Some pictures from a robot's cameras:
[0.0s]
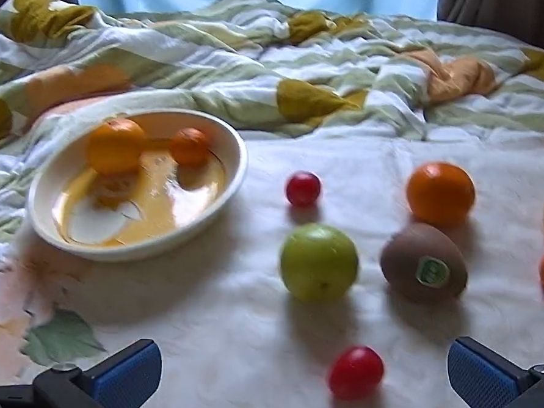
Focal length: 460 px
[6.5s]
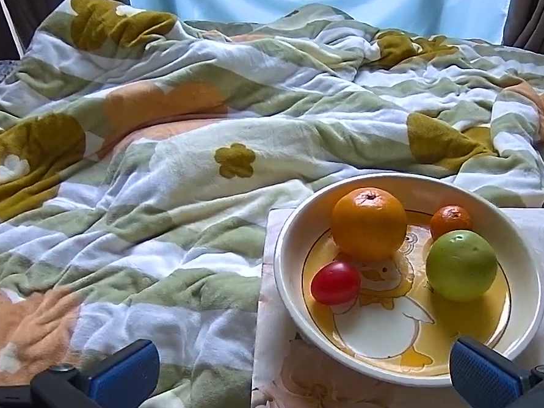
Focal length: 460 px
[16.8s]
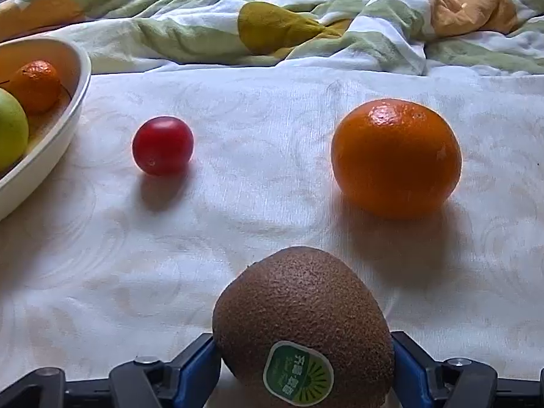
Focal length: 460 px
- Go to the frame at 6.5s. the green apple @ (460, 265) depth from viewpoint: 0.292 m
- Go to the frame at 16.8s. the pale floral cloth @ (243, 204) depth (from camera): 0.209 m
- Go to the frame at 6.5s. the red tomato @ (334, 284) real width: 0.035 m
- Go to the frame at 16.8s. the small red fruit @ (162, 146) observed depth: 0.207 m
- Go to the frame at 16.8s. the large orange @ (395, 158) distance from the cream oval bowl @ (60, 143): 0.167 m
